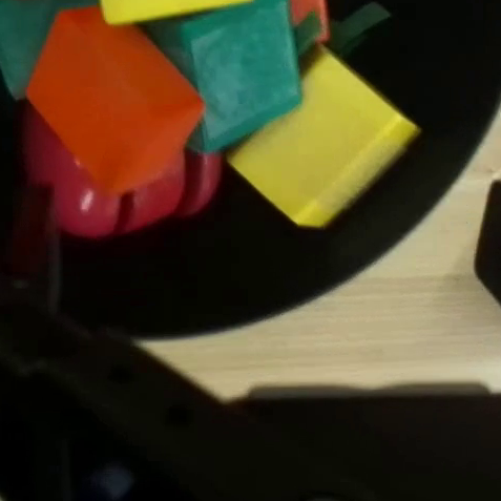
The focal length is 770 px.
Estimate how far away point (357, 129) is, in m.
0.204
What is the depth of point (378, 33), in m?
0.227
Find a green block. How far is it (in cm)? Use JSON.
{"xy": [247, 64], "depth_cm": 18.3}
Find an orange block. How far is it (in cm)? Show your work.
Pixel: (110, 101)
Edge pixels: (48, 35), (171, 166)
Size in the image = √((171 - 48)² + (166 - 35)²) = 180 px
Real size ≈ 4.2 cm
Depth = focal length × real size / size in the image = 770 × 4.2 / 180 = 18.0 cm
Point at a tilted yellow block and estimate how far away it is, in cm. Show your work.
Pixel: (319, 137)
Edge pixels: (273, 204), (371, 87)
Size in the image = √((371 - 273)² + (204 - 87)²) = 153 px
Real size ≈ 4.0 cm
Depth = focal length × real size / size in the image = 770 × 4.0 / 153 = 20.1 cm
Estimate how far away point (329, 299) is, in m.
0.304
